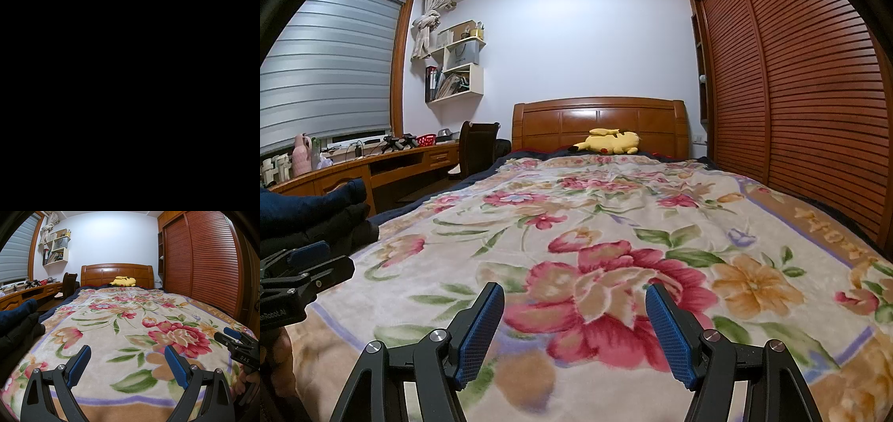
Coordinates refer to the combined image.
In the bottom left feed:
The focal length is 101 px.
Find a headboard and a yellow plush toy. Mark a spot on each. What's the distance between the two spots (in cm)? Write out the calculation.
Headboard: pixel (117, 275), depth ≈ 167.6 cm
Yellow plush toy: pixel (123, 281), depth ≈ 156.9 cm
Gap in the image plane ≈ 22.1 cm
Depth gap = 167.6 − 156.9 = 10.7 cm
Distance = √(gap in the image plane² + depth gap²) = √(22.1² + 10.7²) = 24.6 cm
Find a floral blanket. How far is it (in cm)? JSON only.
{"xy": [130, 327], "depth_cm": 40.8}
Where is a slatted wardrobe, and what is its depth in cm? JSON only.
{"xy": [203, 259], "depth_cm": 67.8}
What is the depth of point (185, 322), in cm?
44.6
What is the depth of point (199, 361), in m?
0.210
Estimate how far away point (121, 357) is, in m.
0.247
